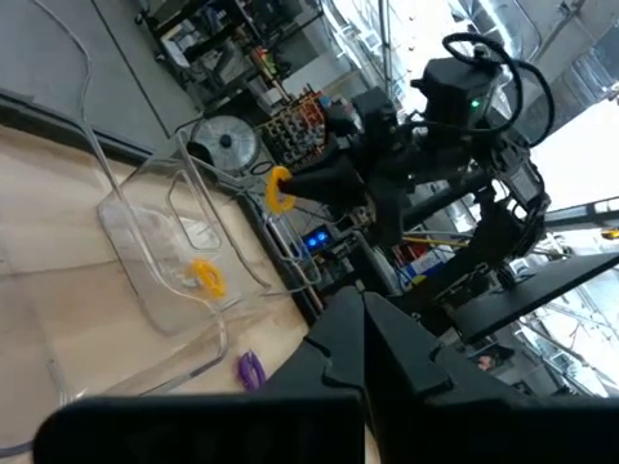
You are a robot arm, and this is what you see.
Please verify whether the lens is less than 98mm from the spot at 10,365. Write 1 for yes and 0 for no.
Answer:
0
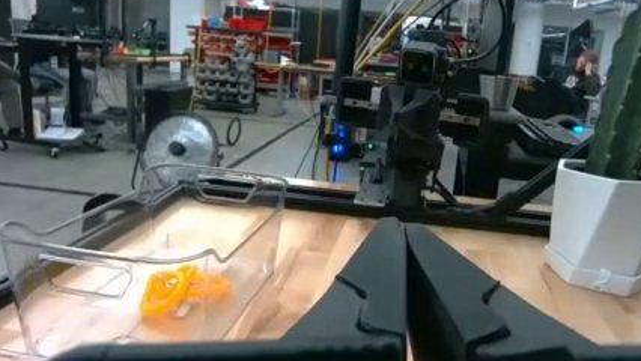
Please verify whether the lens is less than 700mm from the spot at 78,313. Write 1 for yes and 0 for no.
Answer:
1
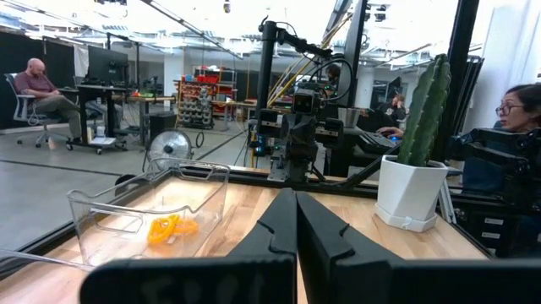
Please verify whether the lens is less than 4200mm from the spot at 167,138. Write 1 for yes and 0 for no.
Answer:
1
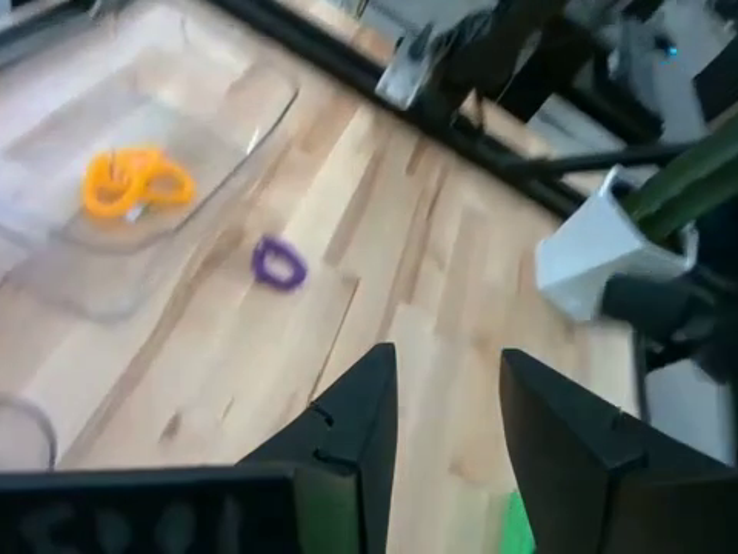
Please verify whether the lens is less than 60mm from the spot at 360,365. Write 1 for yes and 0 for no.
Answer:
0
